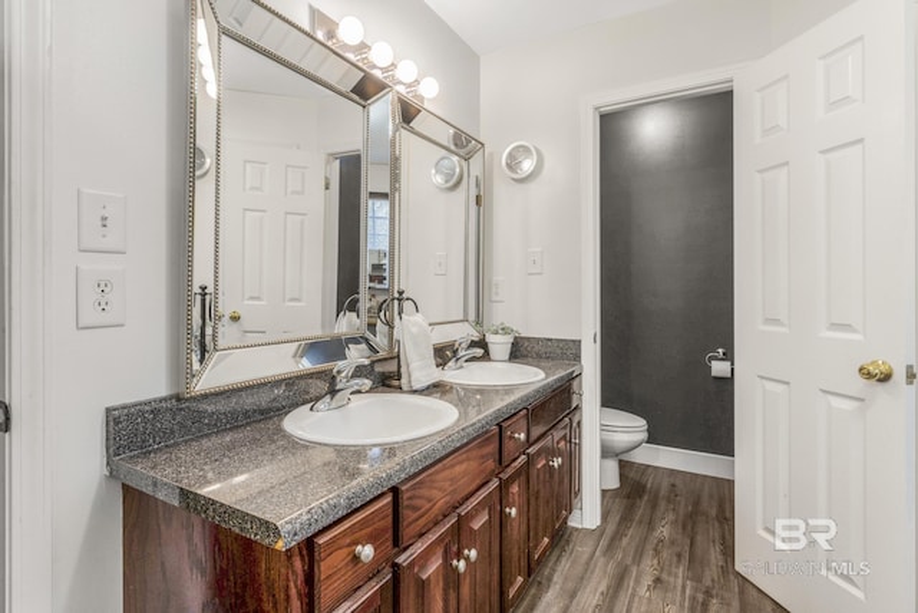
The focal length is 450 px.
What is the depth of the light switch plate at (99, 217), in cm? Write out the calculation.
Edges: (102, 192), (102, 252)
True size ~ 12.1 cm
Apparent size = 252 - 192 = 60 px
Distance from the camera = focal length * true size / apparent size = 450 * 12.1 / 60 = 90.8 cm
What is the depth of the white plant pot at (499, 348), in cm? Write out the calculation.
Edges: (484, 338), (514, 338)
True size ~ 14.6 cm
Apparent size = 514 - 484 = 30 px
Distance from the camera = focal length * true size / apparent size = 450 * 14.6 / 30 = 219.0 cm
